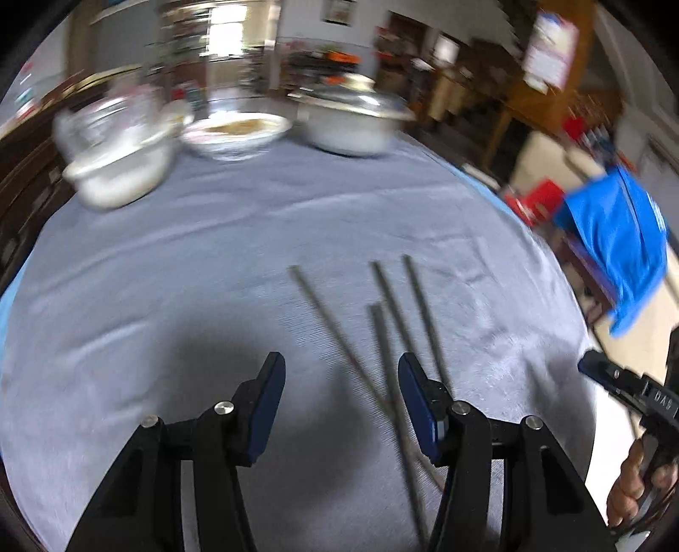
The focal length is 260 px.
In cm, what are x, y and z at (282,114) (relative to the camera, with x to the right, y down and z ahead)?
(-66.9, -208.9, 251.9)

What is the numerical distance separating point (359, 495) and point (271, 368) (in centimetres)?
10.4

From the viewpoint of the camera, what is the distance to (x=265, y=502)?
0.368 ft

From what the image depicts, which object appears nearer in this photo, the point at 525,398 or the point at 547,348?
the point at 525,398

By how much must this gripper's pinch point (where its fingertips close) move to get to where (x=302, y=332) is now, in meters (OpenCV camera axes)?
(-0.026, -0.005, 0.059)

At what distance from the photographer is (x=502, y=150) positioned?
1700mm

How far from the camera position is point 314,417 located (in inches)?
6.01

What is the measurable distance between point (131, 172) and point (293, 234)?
0.246m

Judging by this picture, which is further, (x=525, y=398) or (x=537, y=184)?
(x=537, y=184)

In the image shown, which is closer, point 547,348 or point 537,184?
point 547,348

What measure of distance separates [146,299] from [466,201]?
17.94 inches

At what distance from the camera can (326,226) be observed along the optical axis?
27.0cm

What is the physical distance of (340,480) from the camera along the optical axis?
129 millimetres

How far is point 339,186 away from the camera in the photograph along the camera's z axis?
33.1 cm

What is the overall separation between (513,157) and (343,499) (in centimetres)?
246.2

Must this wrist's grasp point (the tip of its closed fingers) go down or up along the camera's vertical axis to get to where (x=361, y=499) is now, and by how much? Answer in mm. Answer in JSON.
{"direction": "down", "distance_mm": 92}

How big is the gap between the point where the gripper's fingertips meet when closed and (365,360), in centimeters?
5.8

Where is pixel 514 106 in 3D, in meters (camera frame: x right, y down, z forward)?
(1.419, -1.492, 1.336)

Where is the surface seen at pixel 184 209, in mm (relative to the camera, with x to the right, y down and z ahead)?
(-182, -97, 259)

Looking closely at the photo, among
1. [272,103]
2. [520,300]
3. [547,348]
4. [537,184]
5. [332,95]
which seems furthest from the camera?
[272,103]

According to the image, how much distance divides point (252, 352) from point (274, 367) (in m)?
0.080

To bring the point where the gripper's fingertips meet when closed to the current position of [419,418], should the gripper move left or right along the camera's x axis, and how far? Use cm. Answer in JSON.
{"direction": "right", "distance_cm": 2.8}

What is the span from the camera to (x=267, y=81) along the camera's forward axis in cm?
320.8

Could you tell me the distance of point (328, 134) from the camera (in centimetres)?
38.0

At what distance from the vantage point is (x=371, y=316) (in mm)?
208

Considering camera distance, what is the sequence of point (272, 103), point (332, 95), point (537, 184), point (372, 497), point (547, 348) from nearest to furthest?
1. point (372, 497)
2. point (547, 348)
3. point (332, 95)
4. point (537, 184)
5. point (272, 103)

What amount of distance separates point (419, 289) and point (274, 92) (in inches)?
181.58
